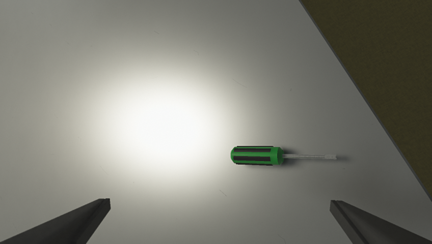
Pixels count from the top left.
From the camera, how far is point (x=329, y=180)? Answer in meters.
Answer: About 0.263 m
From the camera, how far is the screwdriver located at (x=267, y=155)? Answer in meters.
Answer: About 0.274 m
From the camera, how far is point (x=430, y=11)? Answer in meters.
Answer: About 0.861 m
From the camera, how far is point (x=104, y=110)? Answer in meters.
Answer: About 0.418 m
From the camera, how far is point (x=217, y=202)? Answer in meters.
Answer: About 0.313 m
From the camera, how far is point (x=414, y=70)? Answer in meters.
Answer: About 0.862 m
